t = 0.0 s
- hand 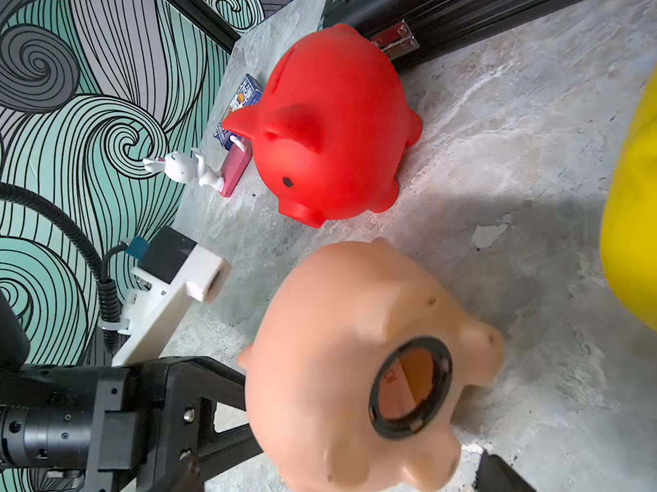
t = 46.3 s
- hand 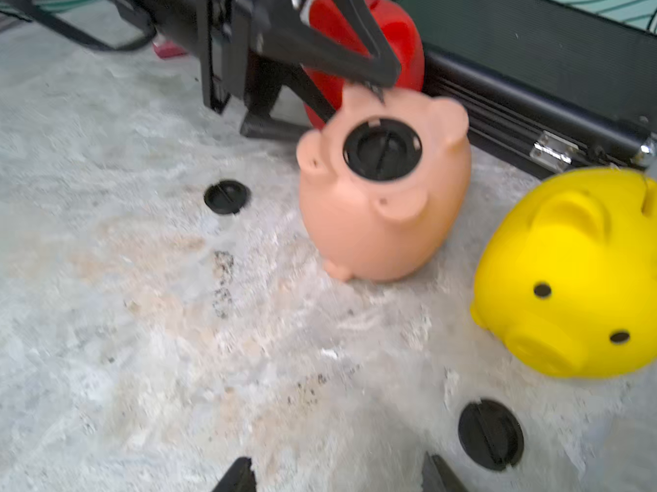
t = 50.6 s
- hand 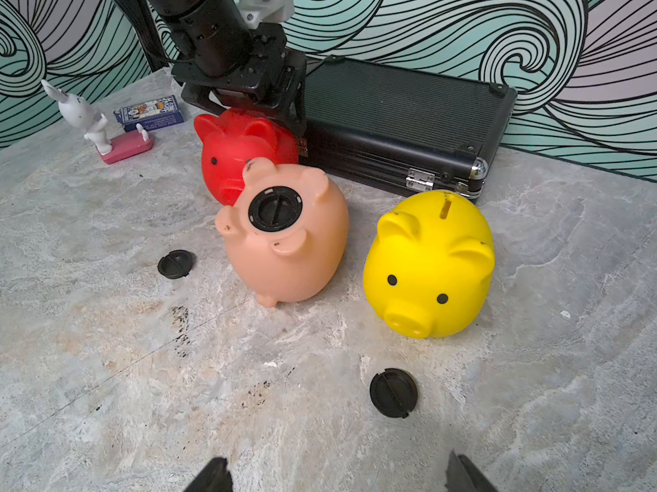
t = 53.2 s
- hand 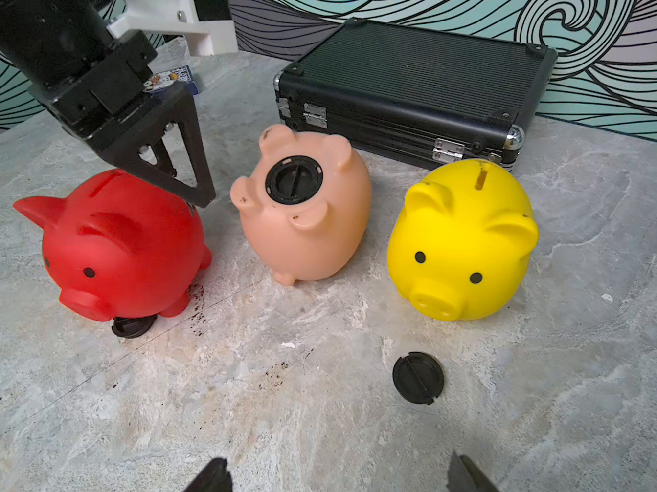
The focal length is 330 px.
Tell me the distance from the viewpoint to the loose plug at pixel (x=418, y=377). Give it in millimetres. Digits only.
252
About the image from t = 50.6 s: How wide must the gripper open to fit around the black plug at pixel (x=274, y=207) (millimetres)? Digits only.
44
